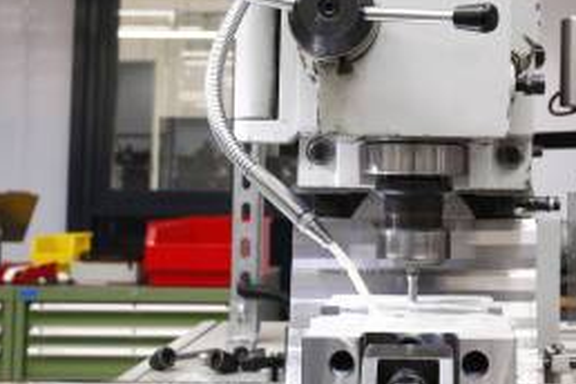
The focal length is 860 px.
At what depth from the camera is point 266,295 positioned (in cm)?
127

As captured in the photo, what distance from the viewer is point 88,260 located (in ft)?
8.82

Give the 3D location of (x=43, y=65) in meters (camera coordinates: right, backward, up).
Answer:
(-0.89, -3.40, 0.48)

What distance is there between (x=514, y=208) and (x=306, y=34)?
1.25 ft

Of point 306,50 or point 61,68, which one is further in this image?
point 61,68

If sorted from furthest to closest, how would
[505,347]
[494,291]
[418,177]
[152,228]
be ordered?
1. [152,228]
2. [494,291]
3. [418,177]
4. [505,347]

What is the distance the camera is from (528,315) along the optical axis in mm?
934

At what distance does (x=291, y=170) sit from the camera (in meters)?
1.09

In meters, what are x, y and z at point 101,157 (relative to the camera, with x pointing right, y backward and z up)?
(-0.68, -3.38, 0.14)

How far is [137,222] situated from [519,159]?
274cm

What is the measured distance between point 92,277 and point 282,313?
128 cm

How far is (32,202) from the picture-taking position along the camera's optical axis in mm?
2832

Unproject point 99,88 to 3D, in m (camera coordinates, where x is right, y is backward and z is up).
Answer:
(-0.69, -3.38, 0.39)

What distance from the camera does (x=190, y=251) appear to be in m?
2.53

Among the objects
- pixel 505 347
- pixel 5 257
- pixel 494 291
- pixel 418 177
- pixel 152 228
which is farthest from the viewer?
pixel 5 257

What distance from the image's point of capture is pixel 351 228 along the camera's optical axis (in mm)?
953

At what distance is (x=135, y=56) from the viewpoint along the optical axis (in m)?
3.39

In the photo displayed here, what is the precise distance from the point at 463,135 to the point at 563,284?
24.7 inches

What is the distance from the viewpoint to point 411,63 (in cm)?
67

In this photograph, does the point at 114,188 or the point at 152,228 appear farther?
the point at 114,188

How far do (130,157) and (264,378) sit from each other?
7.46 ft

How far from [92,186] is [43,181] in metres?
0.18

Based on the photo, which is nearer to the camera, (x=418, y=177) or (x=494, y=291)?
(x=418, y=177)
